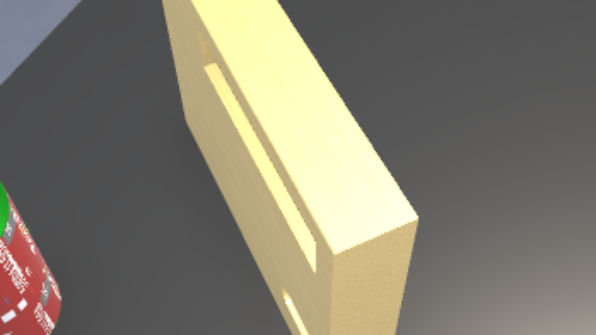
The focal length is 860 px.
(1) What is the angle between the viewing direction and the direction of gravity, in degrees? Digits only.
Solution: 32
